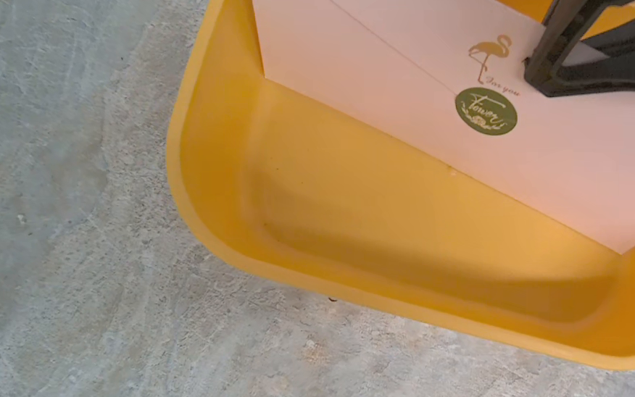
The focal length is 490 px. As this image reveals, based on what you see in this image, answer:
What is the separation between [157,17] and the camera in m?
0.30

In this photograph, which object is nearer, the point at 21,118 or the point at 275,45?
the point at 275,45

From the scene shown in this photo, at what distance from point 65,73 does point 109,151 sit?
0.05m

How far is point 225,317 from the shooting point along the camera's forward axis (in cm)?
26.3

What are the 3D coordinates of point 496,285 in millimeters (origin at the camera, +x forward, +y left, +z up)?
(249, -97, -45)

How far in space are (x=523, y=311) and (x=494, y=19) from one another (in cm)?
14.8

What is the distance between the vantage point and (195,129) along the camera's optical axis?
22.9 cm

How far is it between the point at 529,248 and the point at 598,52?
12.5 centimetres

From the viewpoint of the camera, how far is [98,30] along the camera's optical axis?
30.1 centimetres

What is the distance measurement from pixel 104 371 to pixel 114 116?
0.396ft

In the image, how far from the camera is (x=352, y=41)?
0.759 feet

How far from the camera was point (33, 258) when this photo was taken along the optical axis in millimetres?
281

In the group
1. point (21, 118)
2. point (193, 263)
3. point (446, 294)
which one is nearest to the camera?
point (446, 294)

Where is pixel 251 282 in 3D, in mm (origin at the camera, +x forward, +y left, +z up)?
(266, 31, -42)

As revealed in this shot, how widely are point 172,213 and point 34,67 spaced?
101 millimetres

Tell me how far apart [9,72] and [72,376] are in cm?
14.9

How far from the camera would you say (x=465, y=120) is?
22.6 centimetres

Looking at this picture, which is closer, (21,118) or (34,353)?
(34,353)

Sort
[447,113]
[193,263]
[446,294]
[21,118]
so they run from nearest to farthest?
[447,113] → [446,294] → [193,263] → [21,118]

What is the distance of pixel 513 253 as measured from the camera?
9.87 inches

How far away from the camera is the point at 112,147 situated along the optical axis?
0.942 ft

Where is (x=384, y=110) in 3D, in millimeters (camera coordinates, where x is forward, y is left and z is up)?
(254, -36, 42)

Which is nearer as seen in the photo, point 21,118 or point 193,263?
point 193,263
